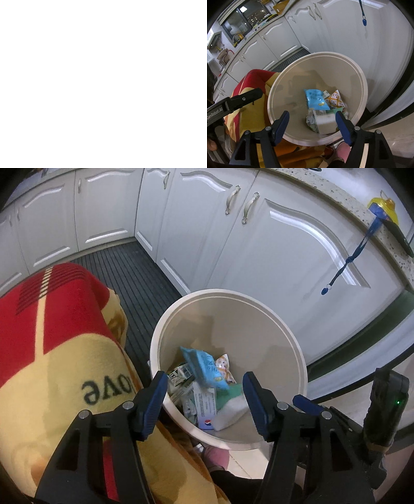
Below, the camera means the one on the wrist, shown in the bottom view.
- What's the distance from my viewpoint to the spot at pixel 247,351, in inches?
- 14.8 inches
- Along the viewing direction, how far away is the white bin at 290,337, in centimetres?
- 27.7 centimetres
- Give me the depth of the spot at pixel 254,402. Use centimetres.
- 9.1 centimetres
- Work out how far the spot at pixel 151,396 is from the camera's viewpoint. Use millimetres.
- 88 millimetres
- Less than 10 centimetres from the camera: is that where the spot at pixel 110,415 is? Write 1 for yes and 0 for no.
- 1
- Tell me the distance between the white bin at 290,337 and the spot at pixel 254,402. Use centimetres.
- 23.4 centimetres
